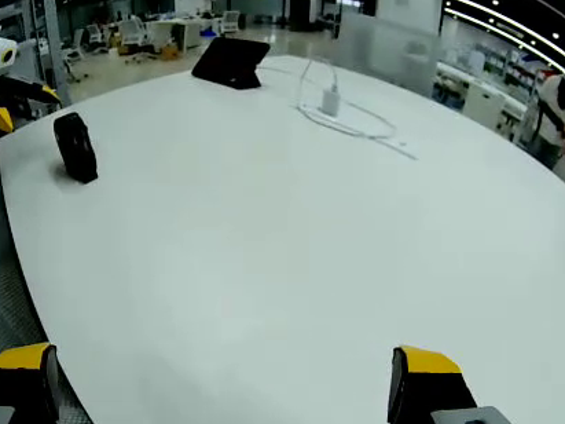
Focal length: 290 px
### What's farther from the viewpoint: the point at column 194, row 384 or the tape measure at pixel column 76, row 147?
The tape measure at pixel column 76, row 147

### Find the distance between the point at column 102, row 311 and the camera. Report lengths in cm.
~20 cm

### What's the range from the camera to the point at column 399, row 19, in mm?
~3690 mm

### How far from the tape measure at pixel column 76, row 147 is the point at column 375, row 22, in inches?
~48 in

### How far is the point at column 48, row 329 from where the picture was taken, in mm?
~172 mm

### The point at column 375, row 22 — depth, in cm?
~102 cm

